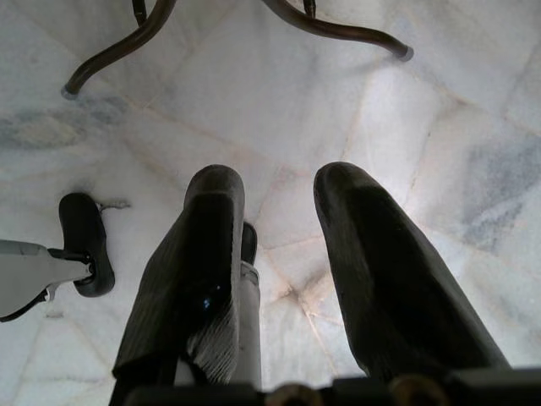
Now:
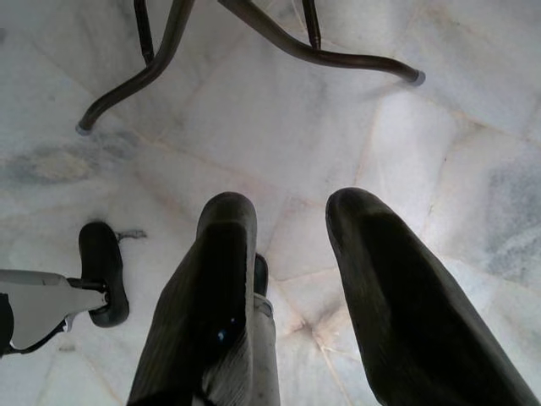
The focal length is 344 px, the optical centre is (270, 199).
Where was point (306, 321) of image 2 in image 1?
[292, 288]
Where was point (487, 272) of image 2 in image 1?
[462, 243]
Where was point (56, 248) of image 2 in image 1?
[41, 215]
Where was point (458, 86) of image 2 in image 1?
[444, 64]
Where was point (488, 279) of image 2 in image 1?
[463, 249]
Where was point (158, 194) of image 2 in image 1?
[147, 163]
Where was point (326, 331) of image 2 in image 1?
[312, 298]
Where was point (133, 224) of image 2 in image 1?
[120, 193]
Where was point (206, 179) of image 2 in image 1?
[196, 148]
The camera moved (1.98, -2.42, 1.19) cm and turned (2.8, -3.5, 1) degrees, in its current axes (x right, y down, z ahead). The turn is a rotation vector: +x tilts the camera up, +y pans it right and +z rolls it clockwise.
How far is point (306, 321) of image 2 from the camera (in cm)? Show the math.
In image 1: (292, 288)
Lens distortion: small
Without the rotation = (292, 288) rotated by (-2.8, 3.5, -1) degrees = (315, 306)
Disparity in y = 306 - 321 = -15 px
Pixels from centre = 306 - 199 = 107 px
Depth = (focal length * move down - pixels from centre * move ahead) / disparity = (344 * (-2.42) - 107 * 1.19) / (-15) = (-832.48 - 127.33) / (-15) = -959.81 / (-15) = 64.0 cm
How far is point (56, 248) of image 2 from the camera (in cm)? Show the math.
In image 1: (41, 215)
Lens distortion: small
Without the rotation = (41, 215) rotated by (-2.8, 3.5, -1) degrees = (70, 235)
Disparity in x = 70 - 56 = 14 px
Pixels from centre = 70 - 270 = -200 px
Depth = (focal length * move right - pixels from centre * move ahead) / disparity = (344 * 1.98 - (-200) * 1.19) / 14 = (681.12 - (-238)) / 14 = 919.12 / 14 = 65.7 cm
